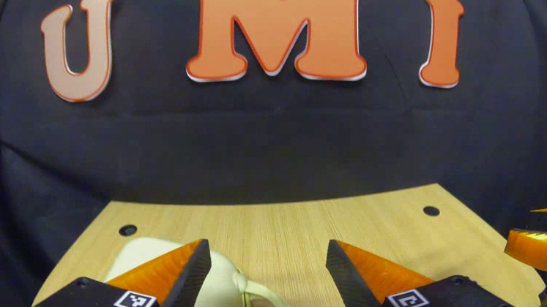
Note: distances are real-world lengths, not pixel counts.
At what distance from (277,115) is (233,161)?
0.160 metres

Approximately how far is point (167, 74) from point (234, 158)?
263 mm

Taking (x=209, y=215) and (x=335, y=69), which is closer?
(x=335, y=69)

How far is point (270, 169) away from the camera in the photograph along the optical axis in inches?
22.12

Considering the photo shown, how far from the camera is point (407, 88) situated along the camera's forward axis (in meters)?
0.459

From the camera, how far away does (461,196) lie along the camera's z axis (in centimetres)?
67.0

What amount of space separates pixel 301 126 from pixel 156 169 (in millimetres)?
377

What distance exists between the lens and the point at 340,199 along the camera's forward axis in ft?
2.140

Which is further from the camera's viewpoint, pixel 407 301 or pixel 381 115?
pixel 381 115

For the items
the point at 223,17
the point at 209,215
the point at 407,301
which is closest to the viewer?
the point at 407,301

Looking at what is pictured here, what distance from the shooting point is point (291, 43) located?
39.6 cm

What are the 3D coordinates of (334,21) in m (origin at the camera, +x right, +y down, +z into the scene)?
(0.118, -0.284, 0.370)

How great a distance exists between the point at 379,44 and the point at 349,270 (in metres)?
0.471

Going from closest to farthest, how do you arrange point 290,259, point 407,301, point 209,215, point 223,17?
point 407,301
point 223,17
point 290,259
point 209,215

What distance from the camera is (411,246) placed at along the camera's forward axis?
446 millimetres

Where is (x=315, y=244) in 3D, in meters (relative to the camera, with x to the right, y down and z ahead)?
(0.097, 0.240, 0.501)

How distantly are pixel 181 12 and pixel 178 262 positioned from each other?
0.460 meters

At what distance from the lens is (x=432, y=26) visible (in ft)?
1.243

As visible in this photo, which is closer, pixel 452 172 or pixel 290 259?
pixel 290 259

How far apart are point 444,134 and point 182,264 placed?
2.272 ft

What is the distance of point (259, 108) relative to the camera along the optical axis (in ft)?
1.571

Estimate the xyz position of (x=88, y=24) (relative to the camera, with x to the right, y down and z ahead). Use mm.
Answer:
(-414, -324, 319)

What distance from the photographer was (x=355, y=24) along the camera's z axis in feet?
1.223
